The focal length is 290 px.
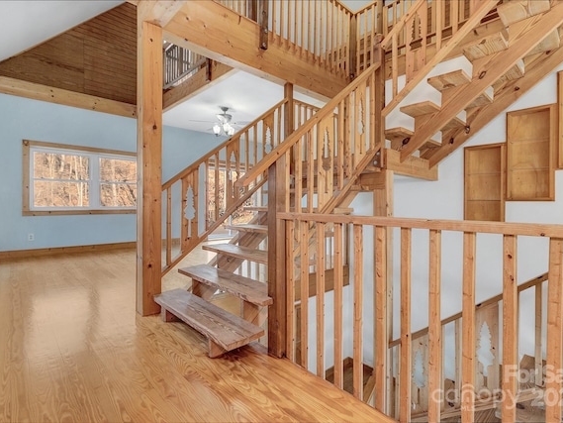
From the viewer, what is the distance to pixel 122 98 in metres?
5.55

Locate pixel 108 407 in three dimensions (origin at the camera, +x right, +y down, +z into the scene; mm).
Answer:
(-732, 830, 1266)

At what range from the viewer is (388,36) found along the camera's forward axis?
2609 mm

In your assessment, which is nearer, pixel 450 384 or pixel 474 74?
pixel 474 74

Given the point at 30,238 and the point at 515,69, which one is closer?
the point at 515,69

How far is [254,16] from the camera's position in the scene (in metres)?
3.17

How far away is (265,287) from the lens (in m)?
2.05

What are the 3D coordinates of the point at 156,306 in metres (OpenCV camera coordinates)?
(-0.97, 0.74, 2.32)

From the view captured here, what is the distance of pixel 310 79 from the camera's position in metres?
3.71

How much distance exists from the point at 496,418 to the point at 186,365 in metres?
3.48

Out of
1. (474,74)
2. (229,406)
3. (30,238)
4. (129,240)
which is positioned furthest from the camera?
(129,240)

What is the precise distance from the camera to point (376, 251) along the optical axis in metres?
1.41

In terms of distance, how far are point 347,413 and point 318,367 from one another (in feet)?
0.94

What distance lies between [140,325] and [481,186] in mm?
3802

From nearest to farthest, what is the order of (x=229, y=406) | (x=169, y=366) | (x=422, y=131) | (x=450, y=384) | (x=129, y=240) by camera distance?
(x=229, y=406) < (x=169, y=366) < (x=422, y=131) < (x=450, y=384) < (x=129, y=240)

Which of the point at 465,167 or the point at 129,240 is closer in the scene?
the point at 465,167

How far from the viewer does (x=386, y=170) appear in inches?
116

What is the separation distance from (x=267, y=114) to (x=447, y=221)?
278 centimetres

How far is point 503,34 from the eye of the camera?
212 cm

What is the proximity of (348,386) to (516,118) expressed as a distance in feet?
13.0

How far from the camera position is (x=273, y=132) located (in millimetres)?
3606

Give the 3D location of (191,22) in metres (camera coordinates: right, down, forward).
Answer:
(-0.78, -1.65, 2.59)

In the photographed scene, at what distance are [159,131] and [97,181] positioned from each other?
3.82 meters
